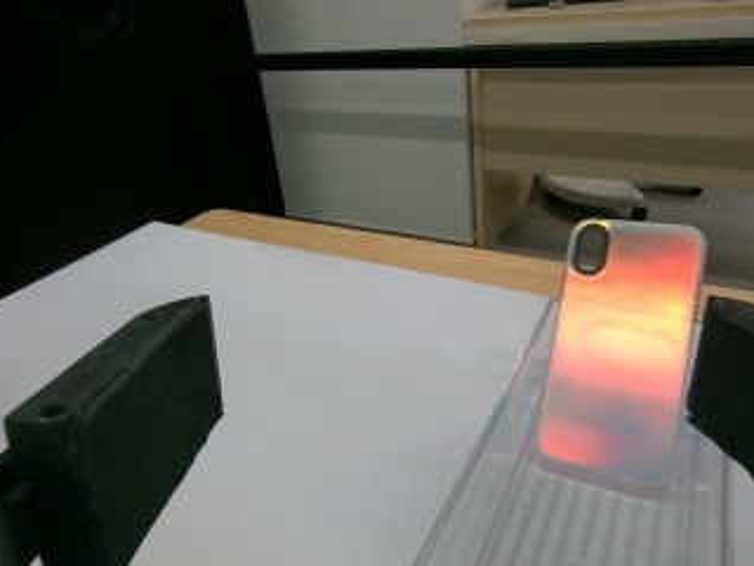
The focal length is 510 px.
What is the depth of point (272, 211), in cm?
167.7
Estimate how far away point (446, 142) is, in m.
1.53
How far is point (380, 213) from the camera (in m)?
1.80
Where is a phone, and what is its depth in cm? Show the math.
Position in the image: (611, 411)
Endpoints: (599, 481), (642, 223)
Apparent size = √((642 - 599)² + (481 - 223)²) = 262 px
Actual size ≈ 14.8 cm
Depth = focal length × actual size / apparent size = 510 × 14.8 / 262 = 28.8 cm
